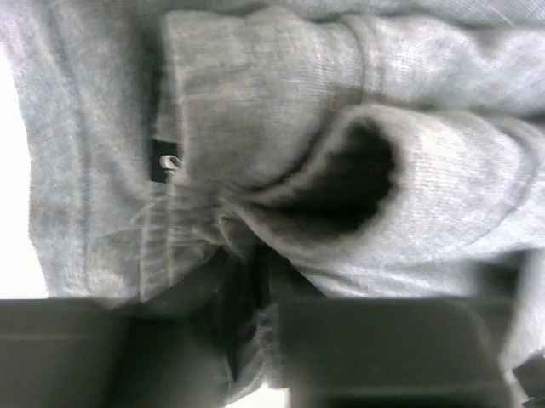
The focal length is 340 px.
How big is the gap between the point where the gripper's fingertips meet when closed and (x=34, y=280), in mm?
114

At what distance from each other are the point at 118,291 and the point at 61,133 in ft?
0.197

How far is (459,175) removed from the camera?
0.085m

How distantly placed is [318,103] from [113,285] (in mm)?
98

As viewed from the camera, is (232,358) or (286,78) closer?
(286,78)

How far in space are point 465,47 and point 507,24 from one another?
2.0cm

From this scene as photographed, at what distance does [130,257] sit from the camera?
0.120m

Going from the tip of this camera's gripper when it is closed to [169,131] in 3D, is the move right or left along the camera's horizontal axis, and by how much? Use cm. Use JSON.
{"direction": "left", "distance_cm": 2.4}

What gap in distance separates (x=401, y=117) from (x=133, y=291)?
0.108 m

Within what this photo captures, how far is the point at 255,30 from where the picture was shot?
0.279ft

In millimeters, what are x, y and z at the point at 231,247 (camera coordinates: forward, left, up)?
(113, 12, -14)

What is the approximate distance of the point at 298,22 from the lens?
0.086 meters

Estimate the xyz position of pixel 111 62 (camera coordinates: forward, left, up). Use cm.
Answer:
(9.1, 4.3, 4.0)

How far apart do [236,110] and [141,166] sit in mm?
38

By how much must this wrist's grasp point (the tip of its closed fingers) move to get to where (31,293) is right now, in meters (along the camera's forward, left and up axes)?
(0.023, 0.117, -0.028)

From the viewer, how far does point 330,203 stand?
0.347ft

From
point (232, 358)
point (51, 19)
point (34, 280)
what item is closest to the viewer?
point (51, 19)

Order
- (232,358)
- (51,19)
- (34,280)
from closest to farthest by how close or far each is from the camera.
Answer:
(51,19)
(232,358)
(34,280)

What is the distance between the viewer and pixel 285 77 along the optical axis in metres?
0.087

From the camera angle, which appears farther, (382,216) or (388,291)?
(388,291)

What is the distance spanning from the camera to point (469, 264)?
12.0 centimetres

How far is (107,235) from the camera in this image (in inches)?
4.61

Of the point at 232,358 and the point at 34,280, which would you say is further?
the point at 34,280

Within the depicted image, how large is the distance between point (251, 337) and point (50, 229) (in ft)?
0.264

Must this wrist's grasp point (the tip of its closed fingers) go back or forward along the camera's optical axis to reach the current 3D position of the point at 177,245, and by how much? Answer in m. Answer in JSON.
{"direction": "back", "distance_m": 0.035}

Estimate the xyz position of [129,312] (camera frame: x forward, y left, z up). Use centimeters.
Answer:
(4.0, 1.6, -1.3)

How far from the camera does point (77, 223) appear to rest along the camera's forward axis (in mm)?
115
